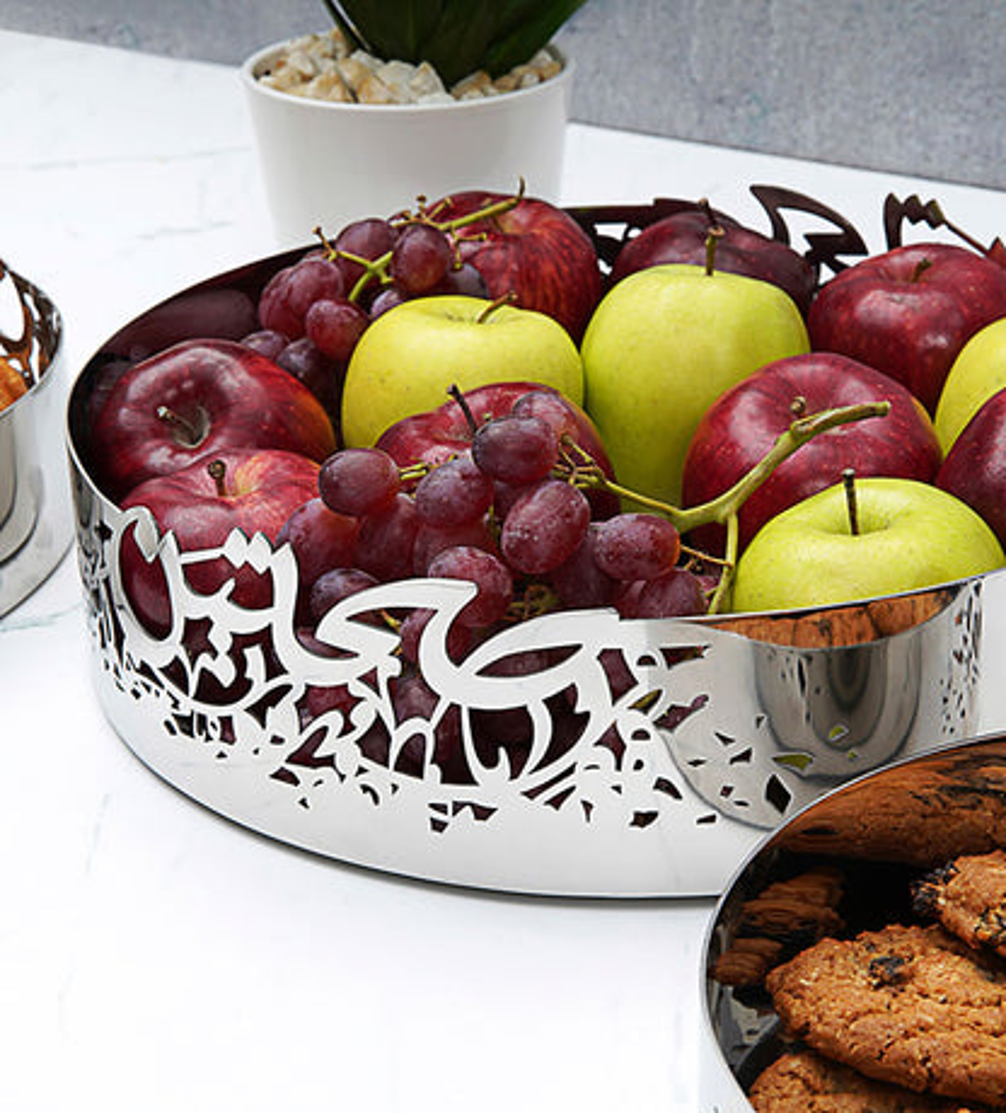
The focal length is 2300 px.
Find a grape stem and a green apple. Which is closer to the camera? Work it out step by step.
Grape stem: at (741, 487), depth ≈ 65.6 cm
Green apple: at (675, 361), depth ≈ 74.8 cm
Comparison: 65.6 < 74.8
Closer to the camera: grape stem
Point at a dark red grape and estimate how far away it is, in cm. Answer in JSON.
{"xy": [318, 540], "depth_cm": 64.1}
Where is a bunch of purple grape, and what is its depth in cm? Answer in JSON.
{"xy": [489, 545], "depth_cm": 63.7}
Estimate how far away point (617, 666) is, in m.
0.602
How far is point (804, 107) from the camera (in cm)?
119.6
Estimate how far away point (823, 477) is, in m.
0.684
